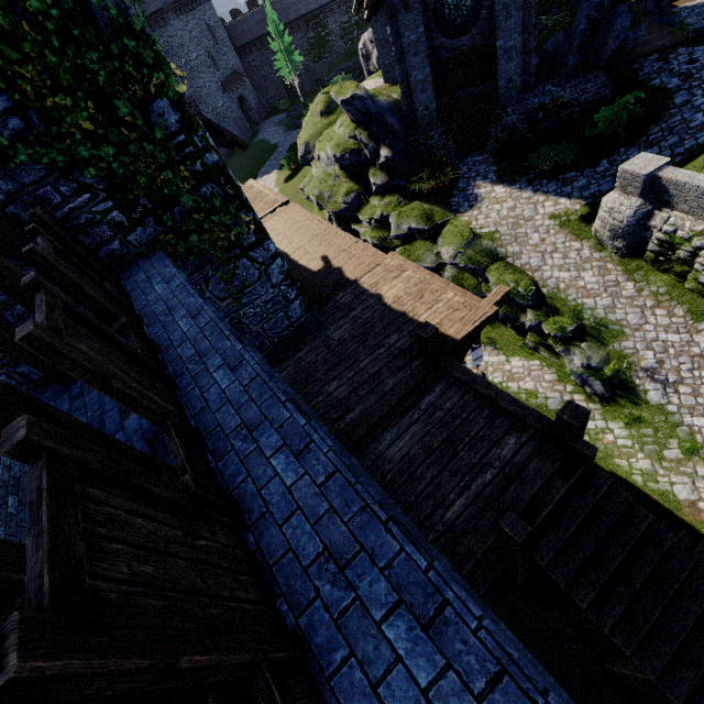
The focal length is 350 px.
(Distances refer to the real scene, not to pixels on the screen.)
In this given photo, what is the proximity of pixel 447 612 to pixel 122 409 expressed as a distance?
5.97 metres

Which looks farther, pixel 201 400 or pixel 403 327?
pixel 403 327

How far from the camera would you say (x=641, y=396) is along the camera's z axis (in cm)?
1125

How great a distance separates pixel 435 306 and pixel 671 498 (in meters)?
8.53

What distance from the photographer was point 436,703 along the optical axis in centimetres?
181

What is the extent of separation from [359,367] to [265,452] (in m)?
5.55

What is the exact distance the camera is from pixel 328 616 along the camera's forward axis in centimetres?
220

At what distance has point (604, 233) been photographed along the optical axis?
13.4 meters

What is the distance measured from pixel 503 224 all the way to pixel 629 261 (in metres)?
4.98

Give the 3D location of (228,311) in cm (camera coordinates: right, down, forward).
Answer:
(-306, -99, 870)

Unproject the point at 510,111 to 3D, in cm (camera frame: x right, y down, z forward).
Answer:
(761, -1150, 1684)

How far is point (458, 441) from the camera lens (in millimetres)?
6703

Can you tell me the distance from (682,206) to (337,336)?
38.8 feet

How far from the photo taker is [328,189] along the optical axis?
21.4 metres

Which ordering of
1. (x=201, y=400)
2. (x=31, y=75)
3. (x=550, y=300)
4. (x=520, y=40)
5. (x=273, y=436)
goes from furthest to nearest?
(x=520, y=40)
(x=550, y=300)
(x=31, y=75)
(x=201, y=400)
(x=273, y=436)

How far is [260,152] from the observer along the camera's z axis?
4128 cm

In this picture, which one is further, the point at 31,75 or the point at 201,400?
the point at 31,75

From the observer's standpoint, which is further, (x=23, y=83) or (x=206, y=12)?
(x=206, y=12)

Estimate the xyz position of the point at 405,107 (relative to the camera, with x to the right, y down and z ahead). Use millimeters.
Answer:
(2702, -12396, 17828)

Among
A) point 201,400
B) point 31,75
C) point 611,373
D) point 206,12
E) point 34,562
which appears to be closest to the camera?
point 34,562

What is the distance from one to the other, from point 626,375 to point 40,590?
14.6m

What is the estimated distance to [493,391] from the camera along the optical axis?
22.9ft

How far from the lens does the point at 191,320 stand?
4941 mm
